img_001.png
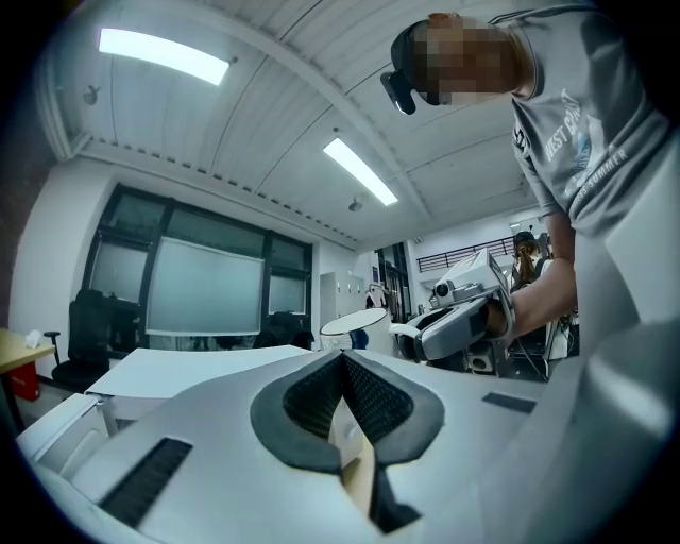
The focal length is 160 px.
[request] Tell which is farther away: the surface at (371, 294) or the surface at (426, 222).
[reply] the surface at (371, 294)
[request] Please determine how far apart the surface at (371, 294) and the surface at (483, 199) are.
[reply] 3.15 m
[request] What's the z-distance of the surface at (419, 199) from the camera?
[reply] 2.25 m
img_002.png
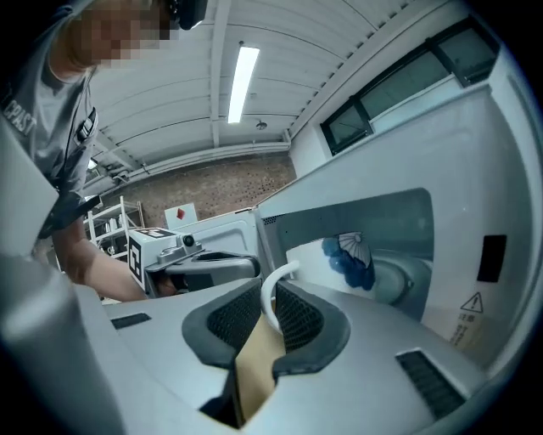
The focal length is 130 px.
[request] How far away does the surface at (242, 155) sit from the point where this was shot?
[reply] 2.98 m
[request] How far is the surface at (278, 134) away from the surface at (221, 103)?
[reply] 1.80 m
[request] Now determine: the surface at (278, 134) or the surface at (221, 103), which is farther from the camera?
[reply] the surface at (278, 134)
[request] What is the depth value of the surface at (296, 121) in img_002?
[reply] 2.58 m
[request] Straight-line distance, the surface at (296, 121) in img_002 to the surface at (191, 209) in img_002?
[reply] 2.94 m
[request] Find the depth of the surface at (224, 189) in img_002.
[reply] 2.81 m
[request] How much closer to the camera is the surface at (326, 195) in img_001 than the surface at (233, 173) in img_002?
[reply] 0.46 m
